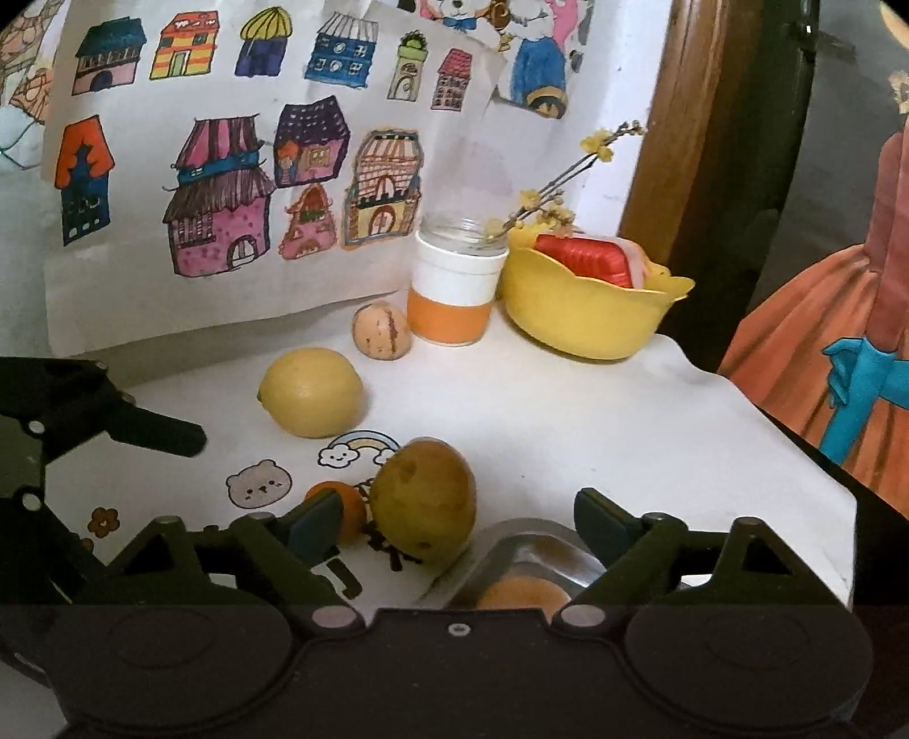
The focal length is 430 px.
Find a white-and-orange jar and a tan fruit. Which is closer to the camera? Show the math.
White-and-orange jar: at (455, 268), depth ≈ 33.9 cm
Tan fruit: at (311, 391), depth ≈ 23.1 cm
Comparison: 23.1 < 33.9
Closer to the camera: tan fruit
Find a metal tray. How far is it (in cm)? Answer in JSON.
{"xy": [538, 547], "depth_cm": 21.1}
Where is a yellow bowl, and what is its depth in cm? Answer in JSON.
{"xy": [582, 316], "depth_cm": 36.1}
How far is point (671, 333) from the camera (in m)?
0.646
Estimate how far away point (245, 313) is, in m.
0.283
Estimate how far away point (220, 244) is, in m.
0.247
